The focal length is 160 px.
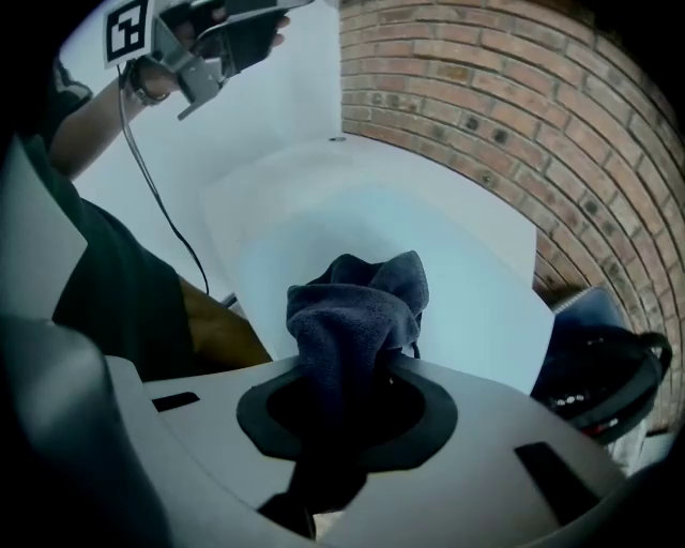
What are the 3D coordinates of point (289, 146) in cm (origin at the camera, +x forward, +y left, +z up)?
(50.0, 21.5, 48.1)

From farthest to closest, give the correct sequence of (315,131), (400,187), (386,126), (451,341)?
(315,131) > (386,126) > (400,187) > (451,341)

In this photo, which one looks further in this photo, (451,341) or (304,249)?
(304,249)

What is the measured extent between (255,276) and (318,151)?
47.1 centimetres

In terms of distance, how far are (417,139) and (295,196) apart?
42.7cm

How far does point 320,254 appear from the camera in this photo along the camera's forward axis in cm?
23.0

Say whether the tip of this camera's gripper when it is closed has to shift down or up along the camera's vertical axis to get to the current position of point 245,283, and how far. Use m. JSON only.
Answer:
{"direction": "up", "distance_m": 0.039}

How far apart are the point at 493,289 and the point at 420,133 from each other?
19.37 inches

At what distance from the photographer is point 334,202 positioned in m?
0.294

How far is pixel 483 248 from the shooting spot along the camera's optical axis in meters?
0.232

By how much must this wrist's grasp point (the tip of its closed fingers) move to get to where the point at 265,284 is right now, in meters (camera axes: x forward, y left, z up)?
(0.102, 0.103, 0.038)

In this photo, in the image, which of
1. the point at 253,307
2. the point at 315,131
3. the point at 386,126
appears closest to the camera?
the point at 253,307

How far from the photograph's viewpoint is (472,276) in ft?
0.666

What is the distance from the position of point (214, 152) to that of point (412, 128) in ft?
2.079

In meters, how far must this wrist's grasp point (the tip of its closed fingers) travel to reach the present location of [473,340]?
0.168

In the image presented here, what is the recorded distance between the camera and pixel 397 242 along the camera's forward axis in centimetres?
23.7

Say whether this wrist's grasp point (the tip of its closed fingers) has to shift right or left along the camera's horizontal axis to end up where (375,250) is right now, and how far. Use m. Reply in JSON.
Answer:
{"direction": "right", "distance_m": 0.048}

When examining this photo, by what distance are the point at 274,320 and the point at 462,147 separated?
589mm

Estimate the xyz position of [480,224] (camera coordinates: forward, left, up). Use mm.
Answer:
(265, -269, 99)

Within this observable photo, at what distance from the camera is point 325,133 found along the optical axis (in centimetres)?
54.4

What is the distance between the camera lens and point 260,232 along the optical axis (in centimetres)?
26.3

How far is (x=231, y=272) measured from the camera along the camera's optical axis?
0.728ft

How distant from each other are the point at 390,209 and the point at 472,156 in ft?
1.094

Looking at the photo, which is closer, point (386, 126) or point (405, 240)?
point (405, 240)

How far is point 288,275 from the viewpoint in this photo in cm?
21.3

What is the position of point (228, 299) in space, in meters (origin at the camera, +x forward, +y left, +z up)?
(0.977, 0.824, -0.181)
